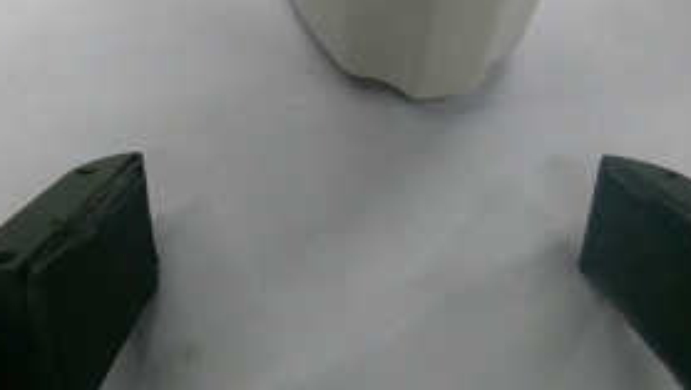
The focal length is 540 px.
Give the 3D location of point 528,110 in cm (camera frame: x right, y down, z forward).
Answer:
(4.0, -1.9, 11.9)

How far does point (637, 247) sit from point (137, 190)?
77mm

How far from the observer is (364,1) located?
0.098 m

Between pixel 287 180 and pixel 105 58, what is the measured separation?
0.052 m

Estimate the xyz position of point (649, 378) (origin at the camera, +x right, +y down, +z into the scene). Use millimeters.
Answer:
(54, 32, 95)

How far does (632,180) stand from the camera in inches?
3.24

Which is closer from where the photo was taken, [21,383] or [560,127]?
[21,383]

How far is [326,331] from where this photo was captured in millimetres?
97

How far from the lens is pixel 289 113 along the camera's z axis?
0.116 metres

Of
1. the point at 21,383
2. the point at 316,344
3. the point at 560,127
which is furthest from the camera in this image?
the point at 560,127

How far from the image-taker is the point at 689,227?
71 millimetres

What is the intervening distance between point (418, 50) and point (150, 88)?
59 mm

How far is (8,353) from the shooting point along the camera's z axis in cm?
6.1

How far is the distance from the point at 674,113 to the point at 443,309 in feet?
0.233

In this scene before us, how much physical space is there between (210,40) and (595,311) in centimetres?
9.9

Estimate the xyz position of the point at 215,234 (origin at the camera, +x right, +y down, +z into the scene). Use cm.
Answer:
(-2.5, 0.8, 10.4)

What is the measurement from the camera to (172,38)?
0.407 feet

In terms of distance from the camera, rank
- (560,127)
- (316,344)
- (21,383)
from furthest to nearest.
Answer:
(560,127)
(316,344)
(21,383)

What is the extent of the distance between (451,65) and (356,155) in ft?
0.085

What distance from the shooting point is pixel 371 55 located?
4.33 inches

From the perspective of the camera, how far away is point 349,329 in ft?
0.318

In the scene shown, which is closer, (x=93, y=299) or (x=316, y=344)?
(x=93, y=299)

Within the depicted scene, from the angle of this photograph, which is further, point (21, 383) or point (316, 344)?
point (316, 344)
